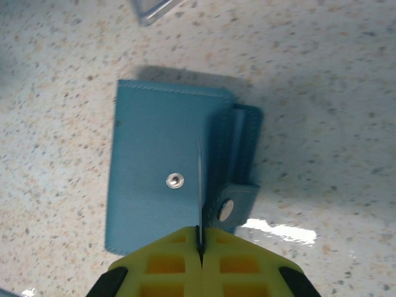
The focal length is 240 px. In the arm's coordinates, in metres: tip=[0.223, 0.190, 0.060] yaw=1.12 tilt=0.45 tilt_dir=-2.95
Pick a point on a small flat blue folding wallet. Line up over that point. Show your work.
Small flat blue folding wallet: at (158, 167)
Going straight down, the gripper lands at: (217, 216)
Offset right in the picture ~ -0.036 m
Offset up in the picture ~ 0.021 m
Picture right, in the arm's axes = (cos(yaw), sin(yaw)) = (cos(1.12), sin(1.12)) = (0.436, 0.900)
Picture up, in the arm's axes = (-sin(yaw), cos(yaw)) = (-0.900, 0.436)
Move = offset right * picture right + offset up * picture up = -0.036 * (0.436, 0.900) + 0.021 * (-0.900, 0.436) = (-0.035, -0.023) m
Goal = tip + move = (0.223, 0.190) + (-0.035, -0.023) = (0.188, 0.167) m
Length of the move = sqrt((-0.035)**2 + (-0.023)**2) = 0.042 m
Already lined up (within 0.02 m)? 0.042 >= 0.02, so no
